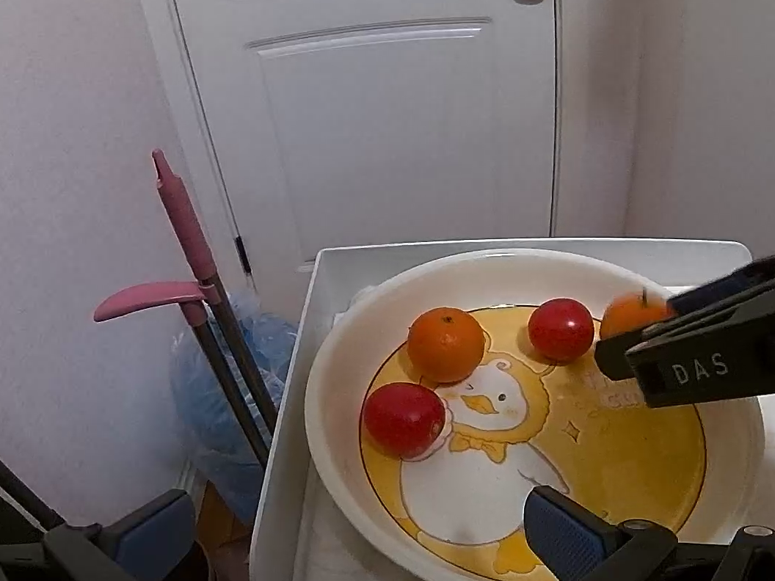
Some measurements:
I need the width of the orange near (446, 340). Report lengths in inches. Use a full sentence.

Side to side, the width of the orange near (446, 340) is about 1.4 inches.

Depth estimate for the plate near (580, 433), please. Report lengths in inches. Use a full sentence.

From where the picture was taken, the plate near (580, 433) is about 9.1 inches away.

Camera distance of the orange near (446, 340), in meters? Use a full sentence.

The orange near (446, 340) is at a depth of 0.245 meters.

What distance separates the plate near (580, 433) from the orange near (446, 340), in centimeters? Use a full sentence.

The distance separating the plate near (580, 433) and the orange near (446, 340) is roughly 7.4 centimeters.

